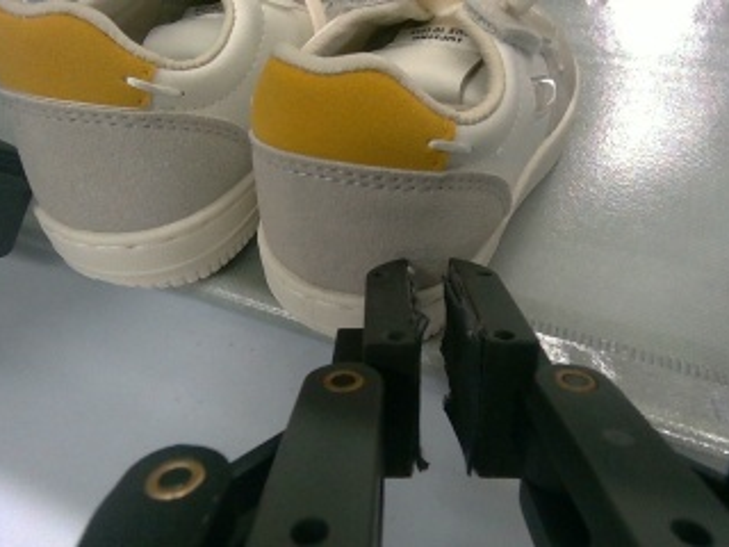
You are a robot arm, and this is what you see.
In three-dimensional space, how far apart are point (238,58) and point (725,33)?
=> 23.1 centimeters
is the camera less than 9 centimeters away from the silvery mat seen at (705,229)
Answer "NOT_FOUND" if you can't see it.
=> no
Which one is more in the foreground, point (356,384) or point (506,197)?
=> point (356,384)
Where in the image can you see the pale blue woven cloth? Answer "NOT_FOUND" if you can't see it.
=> NOT_FOUND
